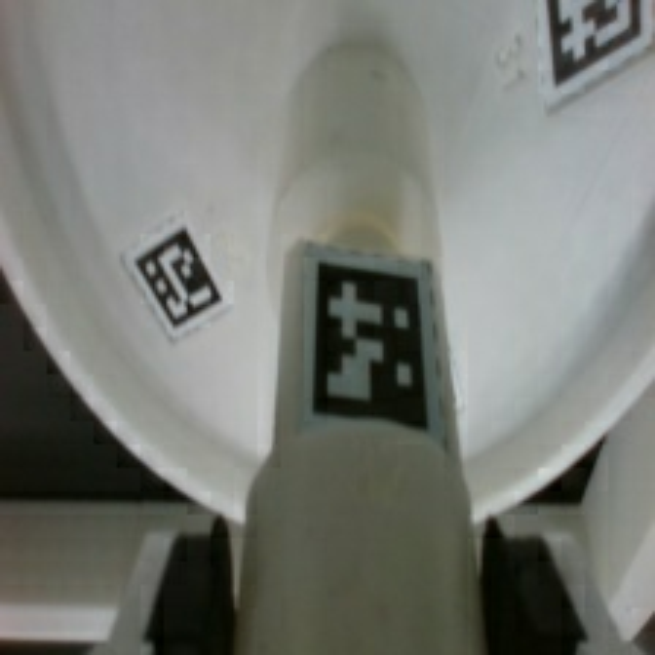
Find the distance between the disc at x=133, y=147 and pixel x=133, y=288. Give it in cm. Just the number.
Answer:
3.4
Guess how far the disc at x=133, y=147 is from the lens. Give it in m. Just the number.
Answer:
0.134
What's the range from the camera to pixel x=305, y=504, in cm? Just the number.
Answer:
6.9
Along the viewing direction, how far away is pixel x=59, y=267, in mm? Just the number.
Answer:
146
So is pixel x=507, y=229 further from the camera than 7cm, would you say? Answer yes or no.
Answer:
Yes
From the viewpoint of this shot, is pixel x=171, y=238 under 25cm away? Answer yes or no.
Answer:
Yes
